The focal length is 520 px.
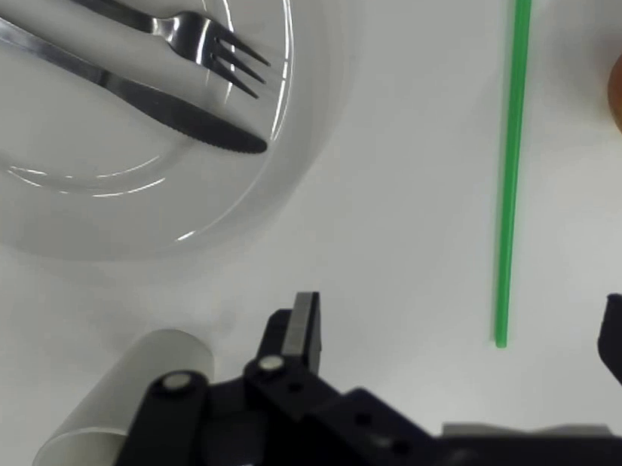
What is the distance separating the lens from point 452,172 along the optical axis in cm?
31.4

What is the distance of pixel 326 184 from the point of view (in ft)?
1.06

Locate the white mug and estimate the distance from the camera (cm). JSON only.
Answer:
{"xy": [123, 394], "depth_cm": 30.2}

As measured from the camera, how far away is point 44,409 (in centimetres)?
41.5

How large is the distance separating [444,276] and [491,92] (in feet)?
0.40

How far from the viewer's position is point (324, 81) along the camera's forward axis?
298 millimetres

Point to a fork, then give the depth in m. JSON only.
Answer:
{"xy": [191, 38], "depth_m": 0.274}

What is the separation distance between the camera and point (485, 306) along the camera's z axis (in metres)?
0.35

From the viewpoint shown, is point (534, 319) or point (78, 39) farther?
point (534, 319)

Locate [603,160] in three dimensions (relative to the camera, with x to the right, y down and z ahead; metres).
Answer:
(0.180, -0.045, 0.305)

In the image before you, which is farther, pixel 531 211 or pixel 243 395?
pixel 531 211

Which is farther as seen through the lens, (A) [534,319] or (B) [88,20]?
(A) [534,319]

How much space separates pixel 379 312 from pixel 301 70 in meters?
0.17

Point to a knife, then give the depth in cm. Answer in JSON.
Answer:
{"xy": [183, 117], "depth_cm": 28.8}

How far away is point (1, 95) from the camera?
304 millimetres

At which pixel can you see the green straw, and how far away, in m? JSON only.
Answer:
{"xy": [512, 143], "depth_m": 0.303}

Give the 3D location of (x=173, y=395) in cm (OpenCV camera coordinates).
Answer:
(-2.7, 3.3, 10.6)

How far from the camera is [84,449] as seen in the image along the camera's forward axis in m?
0.32

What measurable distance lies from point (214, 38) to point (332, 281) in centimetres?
16.7

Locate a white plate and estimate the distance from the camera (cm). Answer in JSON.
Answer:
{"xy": [71, 236], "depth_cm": 32.6}

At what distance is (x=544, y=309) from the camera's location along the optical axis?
0.35 meters
